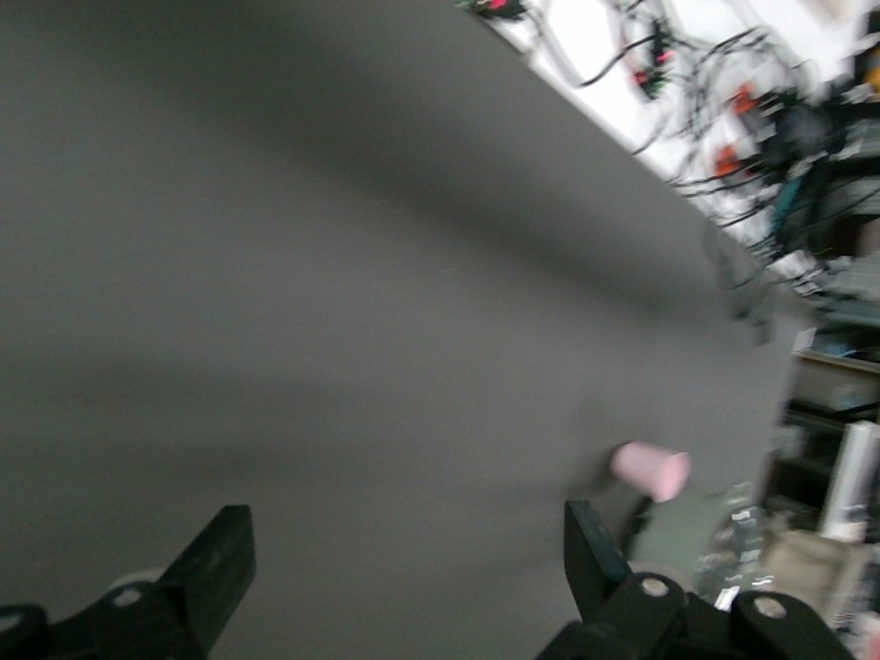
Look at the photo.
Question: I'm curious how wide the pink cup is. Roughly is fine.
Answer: about 8 centimeters

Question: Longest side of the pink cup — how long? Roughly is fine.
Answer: about 11 centimeters

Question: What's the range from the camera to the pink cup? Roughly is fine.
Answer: about 81 centimeters

